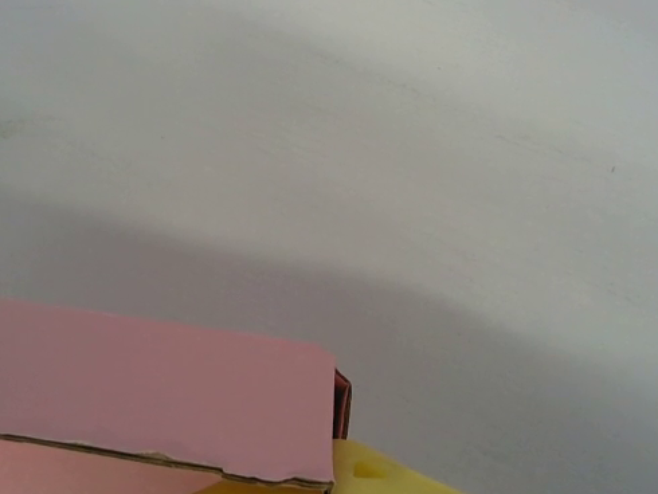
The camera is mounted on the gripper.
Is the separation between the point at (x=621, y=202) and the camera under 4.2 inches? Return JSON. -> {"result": false}
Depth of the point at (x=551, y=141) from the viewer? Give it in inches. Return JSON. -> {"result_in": 9.8}
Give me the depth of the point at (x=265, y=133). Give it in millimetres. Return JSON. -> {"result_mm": 241}
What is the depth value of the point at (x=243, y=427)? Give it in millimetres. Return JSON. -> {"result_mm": 73}
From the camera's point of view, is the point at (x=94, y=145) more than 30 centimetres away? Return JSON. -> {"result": false}
